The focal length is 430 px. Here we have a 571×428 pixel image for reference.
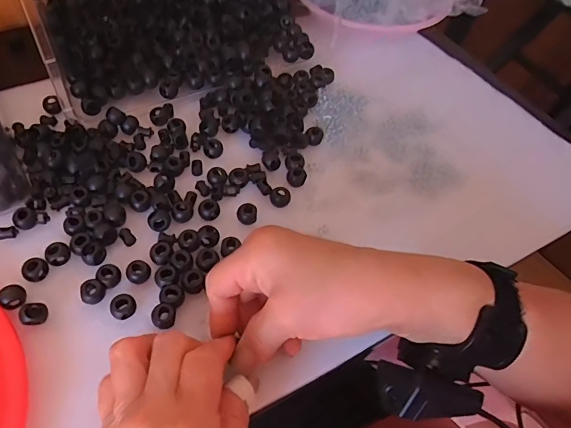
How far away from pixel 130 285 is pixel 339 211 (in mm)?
179

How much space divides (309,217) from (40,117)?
0.26 metres

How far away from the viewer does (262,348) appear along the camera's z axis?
0.846ft

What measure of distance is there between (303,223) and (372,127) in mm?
133

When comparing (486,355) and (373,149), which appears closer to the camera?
(486,355)

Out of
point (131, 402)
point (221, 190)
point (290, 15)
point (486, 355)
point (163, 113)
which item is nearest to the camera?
point (131, 402)

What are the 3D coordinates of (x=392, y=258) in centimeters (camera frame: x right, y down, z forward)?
(6.1, 2.5, 25.1)

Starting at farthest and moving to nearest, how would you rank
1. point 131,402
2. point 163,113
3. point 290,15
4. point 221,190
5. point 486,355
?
point 290,15, point 163,113, point 221,190, point 486,355, point 131,402

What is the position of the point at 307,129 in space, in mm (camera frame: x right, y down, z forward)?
(20, -80, 410)

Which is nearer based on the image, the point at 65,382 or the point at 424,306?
the point at 424,306

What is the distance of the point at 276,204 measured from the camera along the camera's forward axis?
1.198 feet

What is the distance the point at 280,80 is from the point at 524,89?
0.63 metres

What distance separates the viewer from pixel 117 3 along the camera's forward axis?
0.43 m

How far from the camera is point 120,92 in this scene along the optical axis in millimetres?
403

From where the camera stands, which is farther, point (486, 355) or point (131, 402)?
point (486, 355)

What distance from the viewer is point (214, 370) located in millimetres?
236

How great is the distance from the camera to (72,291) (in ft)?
1.00

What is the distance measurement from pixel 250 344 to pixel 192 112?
245 mm

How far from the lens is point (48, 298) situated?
0.980 feet

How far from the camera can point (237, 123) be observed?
40.6 centimetres

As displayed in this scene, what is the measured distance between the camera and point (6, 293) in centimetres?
28.3

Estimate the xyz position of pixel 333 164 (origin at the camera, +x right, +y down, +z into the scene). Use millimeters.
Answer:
(43, -46, 398)

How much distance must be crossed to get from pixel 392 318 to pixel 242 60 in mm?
299
